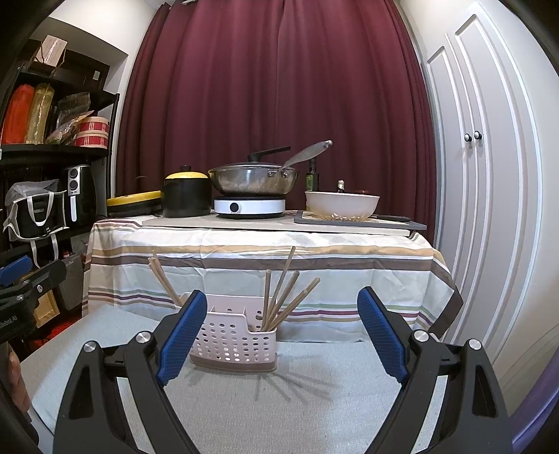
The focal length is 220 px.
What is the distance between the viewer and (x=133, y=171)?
101.3 cm

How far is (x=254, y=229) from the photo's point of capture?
61.2cm

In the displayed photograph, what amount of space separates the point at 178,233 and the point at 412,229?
715mm

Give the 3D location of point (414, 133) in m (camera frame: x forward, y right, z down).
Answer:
(0.742, 0.591, -0.453)

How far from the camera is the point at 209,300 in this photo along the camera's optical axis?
39.7cm

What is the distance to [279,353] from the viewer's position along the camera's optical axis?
42.2 centimetres

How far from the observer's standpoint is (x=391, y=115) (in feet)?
2.73

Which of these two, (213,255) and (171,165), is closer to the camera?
(213,255)

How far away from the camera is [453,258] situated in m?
0.75

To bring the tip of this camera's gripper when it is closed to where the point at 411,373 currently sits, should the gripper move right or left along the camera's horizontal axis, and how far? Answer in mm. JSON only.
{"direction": "right", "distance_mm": 46}

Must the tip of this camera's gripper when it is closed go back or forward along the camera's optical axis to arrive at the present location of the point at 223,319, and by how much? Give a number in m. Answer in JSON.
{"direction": "forward", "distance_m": 0.206}

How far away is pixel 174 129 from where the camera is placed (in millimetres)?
978

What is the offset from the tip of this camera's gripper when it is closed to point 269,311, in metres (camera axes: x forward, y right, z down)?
(0.244, -0.023, 0.102)

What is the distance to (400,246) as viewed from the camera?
0.49 m

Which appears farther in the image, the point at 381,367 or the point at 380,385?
the point at 381,367

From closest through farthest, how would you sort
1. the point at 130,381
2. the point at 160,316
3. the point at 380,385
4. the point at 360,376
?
the point at 130,381, the point at 380,385, the point at 360,376, the point at 160,316

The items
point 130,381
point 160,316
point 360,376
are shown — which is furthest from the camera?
point 160,316

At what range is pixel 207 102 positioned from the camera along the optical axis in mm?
972

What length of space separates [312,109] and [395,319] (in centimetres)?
105.3

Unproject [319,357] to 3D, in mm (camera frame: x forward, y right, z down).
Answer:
(406, 82, 263)

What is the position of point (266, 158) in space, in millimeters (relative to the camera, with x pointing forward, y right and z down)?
(971, -72, -368)

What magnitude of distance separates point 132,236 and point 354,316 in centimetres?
73.8

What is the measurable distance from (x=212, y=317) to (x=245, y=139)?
92.6 centimetres

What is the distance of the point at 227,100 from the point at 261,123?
23.3 centimetres

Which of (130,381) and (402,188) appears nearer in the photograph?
(130,381)

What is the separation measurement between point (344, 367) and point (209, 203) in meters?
0.73

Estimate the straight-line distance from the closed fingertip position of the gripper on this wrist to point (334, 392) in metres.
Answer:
0.32
